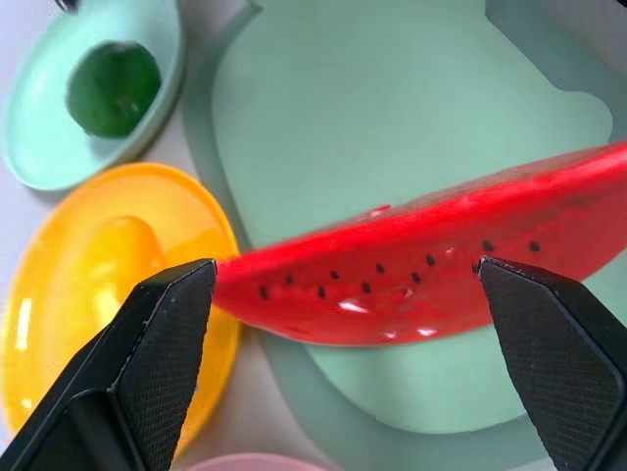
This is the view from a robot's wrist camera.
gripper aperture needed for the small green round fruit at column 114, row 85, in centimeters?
approx. 5.4 centimeters
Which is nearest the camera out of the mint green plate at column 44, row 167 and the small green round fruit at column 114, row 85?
the small green round fruit
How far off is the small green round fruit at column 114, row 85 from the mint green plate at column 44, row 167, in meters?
approx. 0.105 meters
